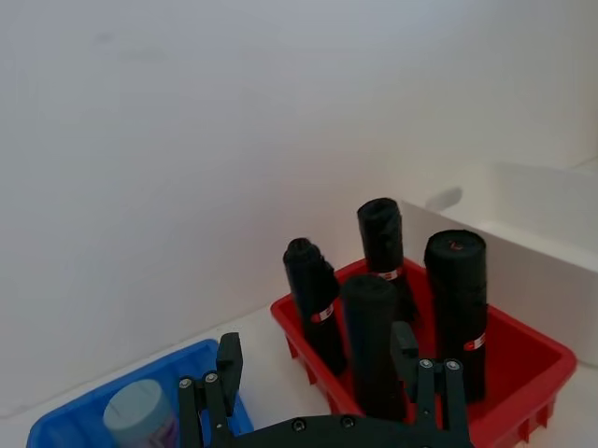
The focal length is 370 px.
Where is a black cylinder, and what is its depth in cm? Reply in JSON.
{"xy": [455, 252], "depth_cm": 28.6}
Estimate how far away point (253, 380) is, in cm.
42.2
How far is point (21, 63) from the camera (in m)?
0.341
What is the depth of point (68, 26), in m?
0.348
